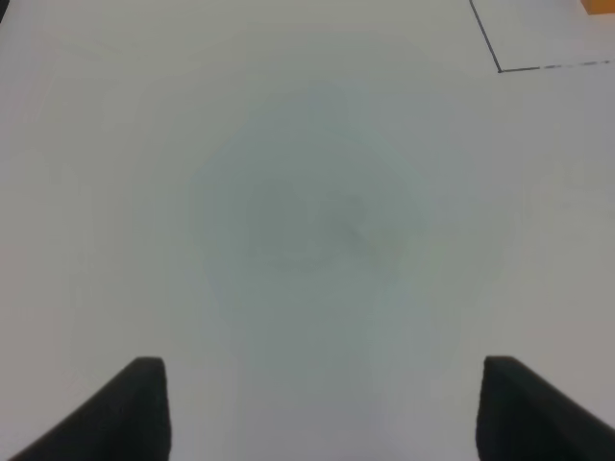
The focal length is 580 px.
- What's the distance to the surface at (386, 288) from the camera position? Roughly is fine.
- approx. 38 centimeters
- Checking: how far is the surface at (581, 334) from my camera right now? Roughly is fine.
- approx. 36 centimeters
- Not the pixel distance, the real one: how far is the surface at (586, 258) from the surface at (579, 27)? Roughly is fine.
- approx. 25 centimeters
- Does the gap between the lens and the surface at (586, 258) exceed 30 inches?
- no
